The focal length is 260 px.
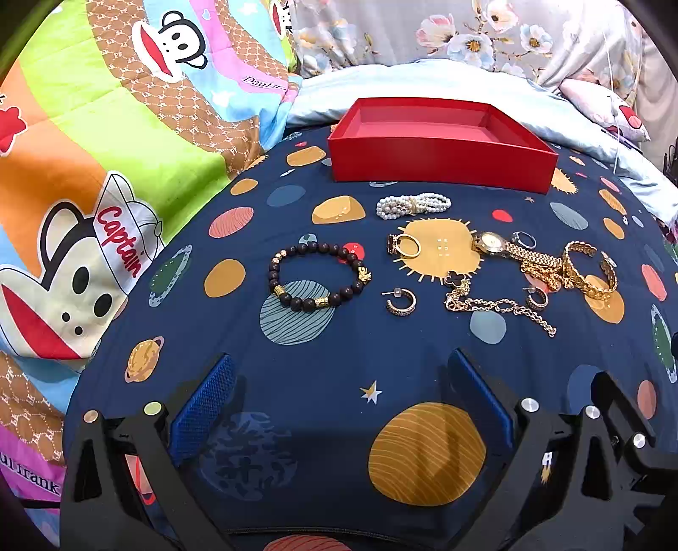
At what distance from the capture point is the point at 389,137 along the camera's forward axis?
21.0 centimetres

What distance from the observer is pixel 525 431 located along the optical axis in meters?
0.051

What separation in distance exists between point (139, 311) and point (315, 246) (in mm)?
164

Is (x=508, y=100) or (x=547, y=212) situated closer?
(x=547, y=212)

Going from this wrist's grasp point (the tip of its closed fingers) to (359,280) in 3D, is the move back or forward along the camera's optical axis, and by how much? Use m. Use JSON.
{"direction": "forward", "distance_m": 0.031}

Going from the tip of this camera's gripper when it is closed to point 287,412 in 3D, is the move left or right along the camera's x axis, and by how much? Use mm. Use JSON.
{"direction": "left", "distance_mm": 25}

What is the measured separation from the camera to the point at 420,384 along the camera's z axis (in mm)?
116

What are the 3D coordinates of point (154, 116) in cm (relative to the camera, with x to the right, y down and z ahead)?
(-25.7, -22.1, 24.4)

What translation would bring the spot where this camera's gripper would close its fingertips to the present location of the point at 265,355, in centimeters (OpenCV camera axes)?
(-4.1, 1.0, 0.7)

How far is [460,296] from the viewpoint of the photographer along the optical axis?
14.7 centimetres

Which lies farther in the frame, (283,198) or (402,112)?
(402,112)

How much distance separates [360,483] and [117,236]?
0.288m

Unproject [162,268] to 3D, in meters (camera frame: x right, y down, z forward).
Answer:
(-0.169, -0.007, 0.208)

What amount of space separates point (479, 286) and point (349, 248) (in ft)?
0.310

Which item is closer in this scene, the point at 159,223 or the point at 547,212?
the point at 547,212

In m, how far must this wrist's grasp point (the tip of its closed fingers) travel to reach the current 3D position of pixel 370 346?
0.018

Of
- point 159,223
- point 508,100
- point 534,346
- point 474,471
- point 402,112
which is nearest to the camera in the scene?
point 474,471

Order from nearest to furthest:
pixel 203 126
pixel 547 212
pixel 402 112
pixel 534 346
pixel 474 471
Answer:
pixel 474 471 < pixel 534 346 < pixel 547 212 < pixel 203 126 < pixel 402 112

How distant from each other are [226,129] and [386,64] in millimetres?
960

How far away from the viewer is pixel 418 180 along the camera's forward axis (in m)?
0.238

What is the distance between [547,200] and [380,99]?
0.314 m

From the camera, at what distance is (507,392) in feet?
0.233

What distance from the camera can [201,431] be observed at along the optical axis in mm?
73

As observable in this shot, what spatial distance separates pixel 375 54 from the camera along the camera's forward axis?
33.20 inches

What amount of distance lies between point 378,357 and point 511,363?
74mm

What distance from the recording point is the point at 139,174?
200 mm

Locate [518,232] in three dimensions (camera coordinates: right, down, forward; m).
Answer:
(0.146, -0.035, 0.174)
